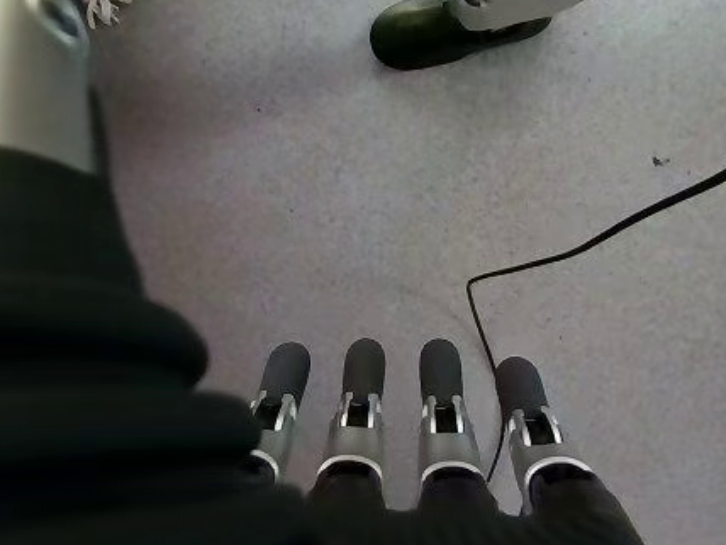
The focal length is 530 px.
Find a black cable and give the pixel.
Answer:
[696, 191]

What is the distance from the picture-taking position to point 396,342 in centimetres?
63.0

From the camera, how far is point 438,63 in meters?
0.51

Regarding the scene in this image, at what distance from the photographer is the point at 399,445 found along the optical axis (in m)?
0.69

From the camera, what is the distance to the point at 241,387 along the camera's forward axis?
2.318ft
